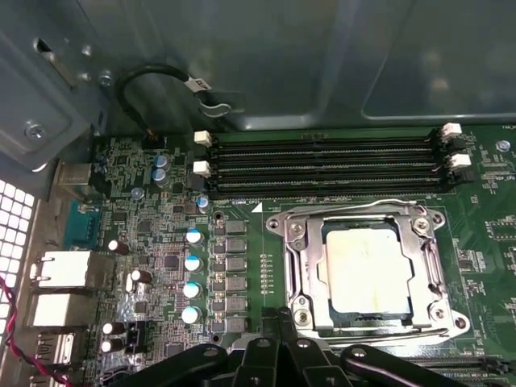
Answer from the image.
Operator: Would the test x > width / 2 evaluate to true for the dull silver square cpu?
Robot: Yes.
Operator: In a horizontally flipped, selfie-style version of this photo, is the dull silver square cpu on the left or right?
Robot: Left.
